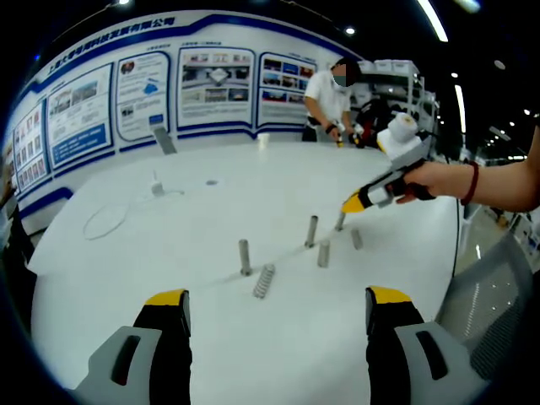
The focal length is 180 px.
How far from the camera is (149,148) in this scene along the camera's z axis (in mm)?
1660

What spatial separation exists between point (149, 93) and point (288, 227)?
7.164ft

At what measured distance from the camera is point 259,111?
2.15 meters

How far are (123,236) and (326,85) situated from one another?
162.9 cm

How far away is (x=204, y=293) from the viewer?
20.4cm

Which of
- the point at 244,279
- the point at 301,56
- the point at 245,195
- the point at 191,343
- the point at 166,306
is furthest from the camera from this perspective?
the point at 301,56

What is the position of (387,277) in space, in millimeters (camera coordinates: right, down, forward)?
(182, 113, 230)

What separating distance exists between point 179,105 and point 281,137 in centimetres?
150.8

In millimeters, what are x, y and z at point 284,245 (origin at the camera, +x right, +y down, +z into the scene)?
(17, 65, 299)

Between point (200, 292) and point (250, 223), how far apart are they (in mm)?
176

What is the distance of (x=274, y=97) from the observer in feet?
7.00

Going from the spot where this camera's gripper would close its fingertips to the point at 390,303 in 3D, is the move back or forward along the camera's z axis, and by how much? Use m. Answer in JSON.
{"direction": "back", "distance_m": 0.040}

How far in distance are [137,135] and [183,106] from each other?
2.102ft

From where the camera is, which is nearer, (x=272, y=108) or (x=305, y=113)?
(x=272, y=108)

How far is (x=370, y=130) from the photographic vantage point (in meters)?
2.08

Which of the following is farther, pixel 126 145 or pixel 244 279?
pixel 126 145

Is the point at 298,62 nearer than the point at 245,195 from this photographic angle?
No

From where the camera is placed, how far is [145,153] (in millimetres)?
1660

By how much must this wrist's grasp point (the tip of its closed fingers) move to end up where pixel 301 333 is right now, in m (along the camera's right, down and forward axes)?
(0.027, 0.085, 0.048)

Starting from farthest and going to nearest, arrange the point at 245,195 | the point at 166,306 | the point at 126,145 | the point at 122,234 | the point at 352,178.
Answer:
1. the point at 126,145
2. the point at 352,178
3. the point at 245,195
4. the point at 122,234
5. the point at 166,306

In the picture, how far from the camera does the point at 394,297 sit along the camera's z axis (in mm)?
80

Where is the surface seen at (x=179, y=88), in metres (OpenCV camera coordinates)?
(-1.088, -1.356, 1.496)

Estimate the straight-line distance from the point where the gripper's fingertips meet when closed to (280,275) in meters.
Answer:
0.13

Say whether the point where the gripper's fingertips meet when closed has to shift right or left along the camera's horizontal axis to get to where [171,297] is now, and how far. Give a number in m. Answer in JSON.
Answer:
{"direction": "left", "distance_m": 0.064}

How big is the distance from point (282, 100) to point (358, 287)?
2556mm

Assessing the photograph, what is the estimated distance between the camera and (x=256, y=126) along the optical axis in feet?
7.36

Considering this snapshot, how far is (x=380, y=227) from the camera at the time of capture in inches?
13.88
